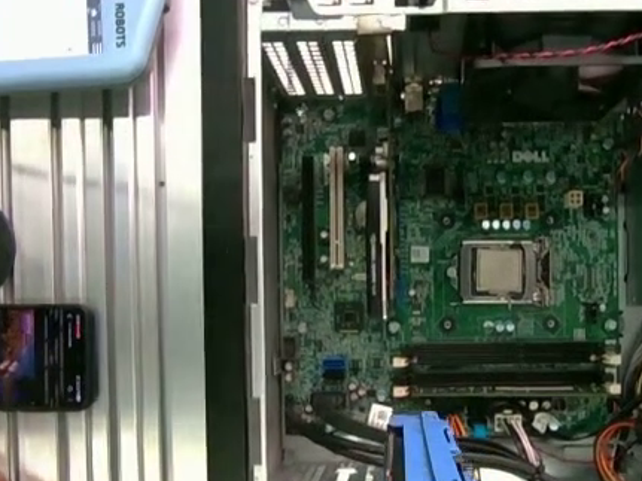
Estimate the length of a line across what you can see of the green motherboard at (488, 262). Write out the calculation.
Physical size ≈ 24.3 cm
Edges: (283, 262), (618, 262)
Apparent size = 618 - 283 = 335 px
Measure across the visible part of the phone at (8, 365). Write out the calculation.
Physical size ≈ 7.8 cm
Edges: (8, 306), (8, 410)
Apparent size = 410 - 306 = 104 px
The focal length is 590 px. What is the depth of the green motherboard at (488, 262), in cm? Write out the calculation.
Distance from the camera = focal length × physical size / apparent size = 590 × 24.3 / 335 = 42.8 cm
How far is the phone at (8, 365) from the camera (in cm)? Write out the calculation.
Distance from the camera = focal length × physical size / apparent size = 590 × 7.8 / 104 = 44.2 cm
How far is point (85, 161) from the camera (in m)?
0.445
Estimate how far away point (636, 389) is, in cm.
41.8
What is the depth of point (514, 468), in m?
0.364
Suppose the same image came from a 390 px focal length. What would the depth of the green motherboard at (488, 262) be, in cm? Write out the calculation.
Distance from the camera = focal length × physical size / apparent size = 390 × 24.3 / 335 = 28.3 cm
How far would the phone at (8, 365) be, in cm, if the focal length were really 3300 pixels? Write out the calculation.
Distance from the camera = focal length × physical size / apparent size = 3300 × 7.8 / 104 = 247.5 cm
